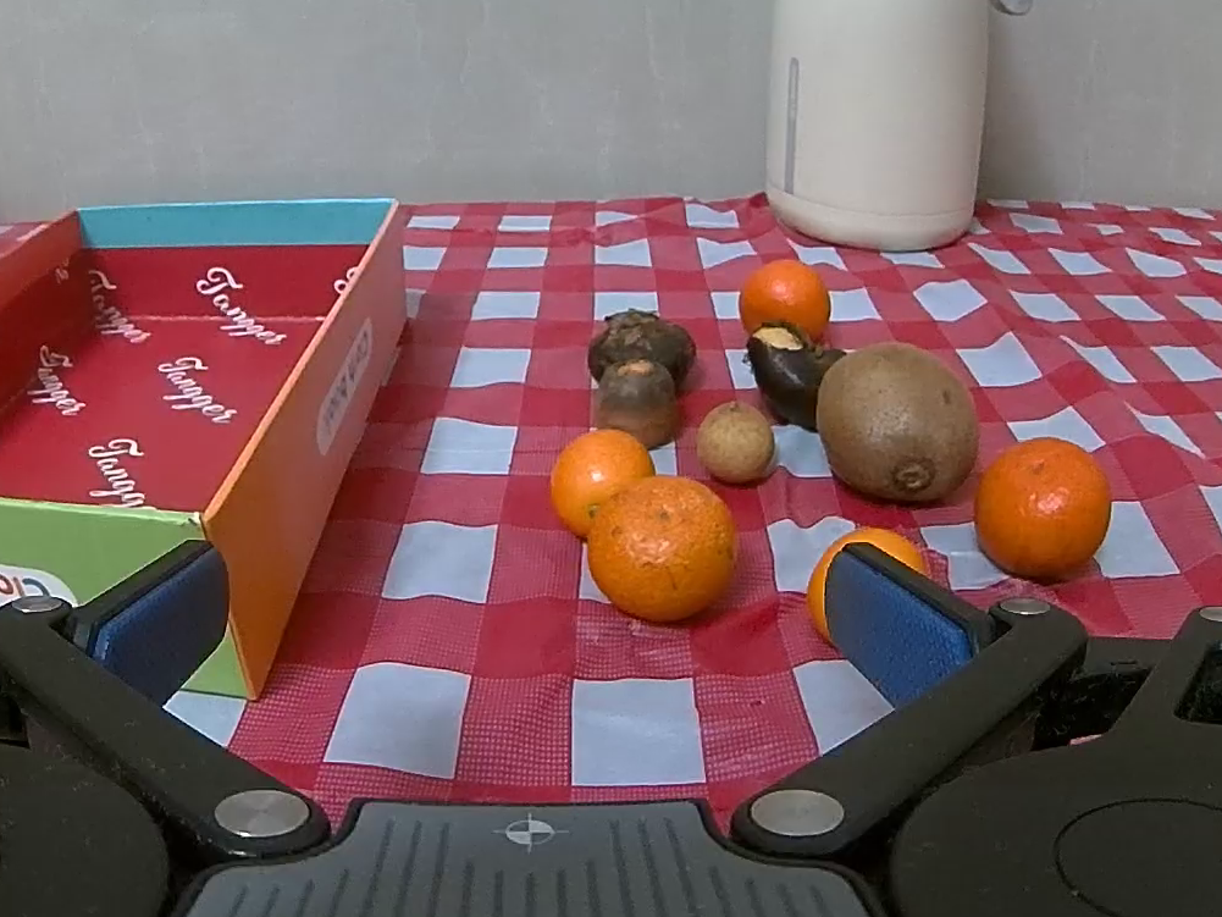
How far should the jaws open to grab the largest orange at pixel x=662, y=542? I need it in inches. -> 1.5 in.
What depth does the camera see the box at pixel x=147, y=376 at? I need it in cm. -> 36.9 cm.
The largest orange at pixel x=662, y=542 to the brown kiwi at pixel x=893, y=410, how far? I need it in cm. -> 9.2 cm.
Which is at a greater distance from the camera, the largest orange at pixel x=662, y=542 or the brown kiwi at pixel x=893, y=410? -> The brown kiwi.
